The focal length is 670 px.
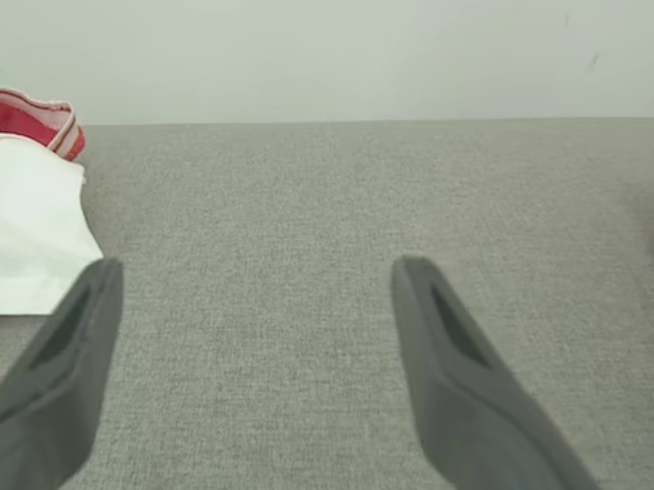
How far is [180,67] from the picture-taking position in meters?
0.61

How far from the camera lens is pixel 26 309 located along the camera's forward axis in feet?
0.86

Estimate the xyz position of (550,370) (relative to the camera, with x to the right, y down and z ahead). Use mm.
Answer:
(82, 46, 254)

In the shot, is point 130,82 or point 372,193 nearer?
point 372,193

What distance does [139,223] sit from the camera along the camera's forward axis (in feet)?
1.10

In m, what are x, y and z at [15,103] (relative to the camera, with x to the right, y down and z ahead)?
(-0.178, -0.082, 0.360)

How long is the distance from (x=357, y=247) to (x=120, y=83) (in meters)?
0.39

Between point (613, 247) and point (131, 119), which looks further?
point (131, 119)

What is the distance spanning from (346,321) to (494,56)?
0.44 meters

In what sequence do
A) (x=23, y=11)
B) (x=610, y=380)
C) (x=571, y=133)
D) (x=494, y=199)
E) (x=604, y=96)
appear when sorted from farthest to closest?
(x=604, y=96)
(x=23, y=11)
(x=571, y=133)
(x=494, y=199)
(x=610, y=380)

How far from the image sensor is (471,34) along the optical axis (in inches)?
24.32

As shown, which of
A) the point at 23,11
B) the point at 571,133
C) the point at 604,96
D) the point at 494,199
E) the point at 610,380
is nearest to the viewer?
the point at 610,380

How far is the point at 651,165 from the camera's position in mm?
401

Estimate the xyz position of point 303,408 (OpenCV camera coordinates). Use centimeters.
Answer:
(-0.9, 5.8, 23.6)

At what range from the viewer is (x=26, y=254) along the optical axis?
271 mm

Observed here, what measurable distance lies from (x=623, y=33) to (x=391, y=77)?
209mm

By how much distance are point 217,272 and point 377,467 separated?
121mm

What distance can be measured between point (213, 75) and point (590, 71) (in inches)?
13.76

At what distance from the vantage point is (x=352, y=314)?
0.906 feet

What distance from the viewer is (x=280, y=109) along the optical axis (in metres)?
0.64

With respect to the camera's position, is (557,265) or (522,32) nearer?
(557,265)

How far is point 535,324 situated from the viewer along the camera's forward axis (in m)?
0.27
